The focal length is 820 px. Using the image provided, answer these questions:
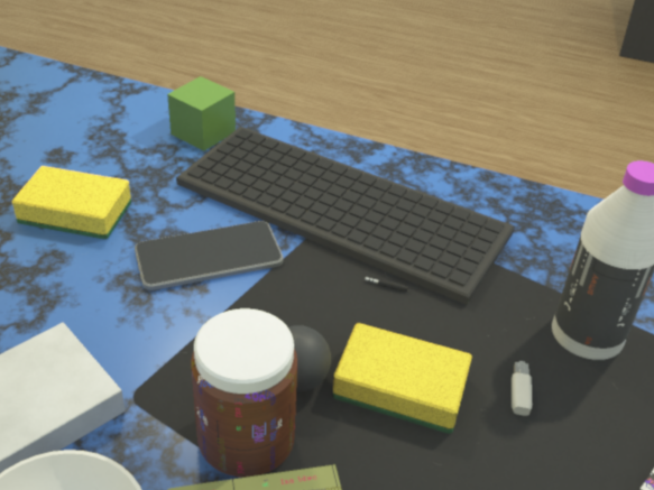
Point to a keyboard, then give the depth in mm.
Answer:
(352, 212), 886 mm

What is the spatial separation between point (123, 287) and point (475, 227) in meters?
0.372

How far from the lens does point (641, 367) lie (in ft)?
2.504

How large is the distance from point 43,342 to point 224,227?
0.786 feet

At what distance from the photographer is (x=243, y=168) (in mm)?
938

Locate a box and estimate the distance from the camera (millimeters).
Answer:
(25, 404), 657 millimeters

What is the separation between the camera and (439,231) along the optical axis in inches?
34.21

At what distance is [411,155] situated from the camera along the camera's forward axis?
3.297ft

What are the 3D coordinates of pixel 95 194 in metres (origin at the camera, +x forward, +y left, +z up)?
(0.865, 0.248, 0.054)

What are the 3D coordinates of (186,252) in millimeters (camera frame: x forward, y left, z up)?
(836, 145, -8)

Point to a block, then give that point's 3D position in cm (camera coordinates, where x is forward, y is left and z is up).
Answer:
(202, 112), at (95.6, 14.7, 15.7)

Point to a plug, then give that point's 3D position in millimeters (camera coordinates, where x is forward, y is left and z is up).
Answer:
(521,389), at (719, -167, -125)

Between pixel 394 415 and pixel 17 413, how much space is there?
0.311 m

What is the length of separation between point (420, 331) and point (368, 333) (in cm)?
7.0

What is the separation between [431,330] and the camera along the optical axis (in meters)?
0.784

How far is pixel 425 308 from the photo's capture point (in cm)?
80.5

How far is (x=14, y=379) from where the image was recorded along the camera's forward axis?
67.5 cm

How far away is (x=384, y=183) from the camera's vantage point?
92.9cm
